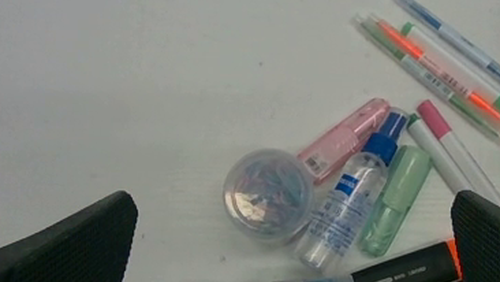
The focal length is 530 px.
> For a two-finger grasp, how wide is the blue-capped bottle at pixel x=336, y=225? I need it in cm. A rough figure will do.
The blue-capped bottle at pixel x=336, y=225: about 3 cm.
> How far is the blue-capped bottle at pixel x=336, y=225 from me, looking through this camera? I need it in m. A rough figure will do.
About 0.36 m from the camera.
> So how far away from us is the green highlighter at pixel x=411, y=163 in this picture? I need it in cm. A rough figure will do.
I'd say 39 cm.
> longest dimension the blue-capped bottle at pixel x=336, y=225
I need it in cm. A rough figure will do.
Roughly 13 cm at its longest.
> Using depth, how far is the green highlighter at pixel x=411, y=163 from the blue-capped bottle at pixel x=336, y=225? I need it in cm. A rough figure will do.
I get 7 cm.
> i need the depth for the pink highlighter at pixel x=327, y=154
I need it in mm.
Estimated at 393 mm.
